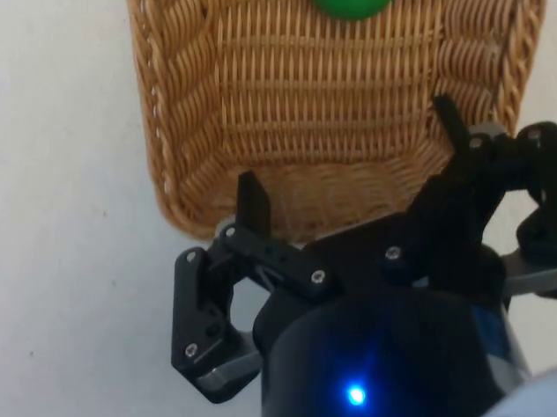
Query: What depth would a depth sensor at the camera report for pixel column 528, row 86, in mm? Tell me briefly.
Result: Looks like 327 mm.
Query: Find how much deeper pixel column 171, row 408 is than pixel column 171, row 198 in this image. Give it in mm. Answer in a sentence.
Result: It's 199 mm deeper.
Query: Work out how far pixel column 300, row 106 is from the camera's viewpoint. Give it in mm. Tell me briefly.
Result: 323 mm from the camera.
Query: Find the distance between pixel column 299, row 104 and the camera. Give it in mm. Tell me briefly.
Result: About 322 mm from the camera.
